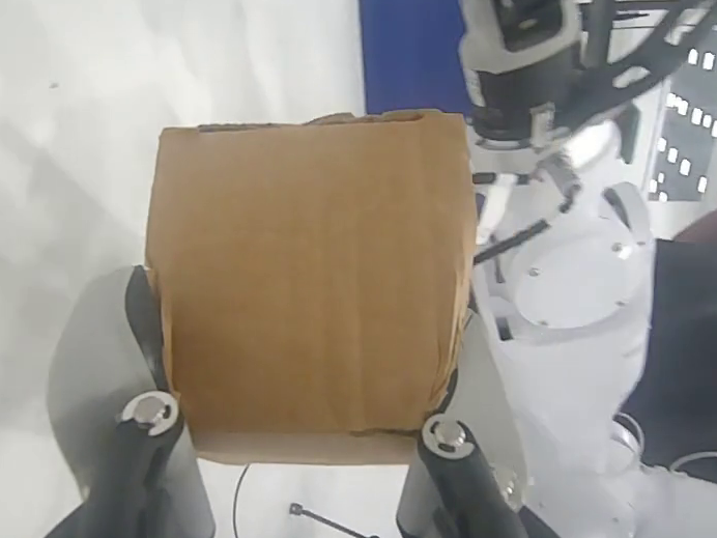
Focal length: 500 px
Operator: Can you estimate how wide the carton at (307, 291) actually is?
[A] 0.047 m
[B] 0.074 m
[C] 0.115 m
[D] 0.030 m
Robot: [B] 0.074 m
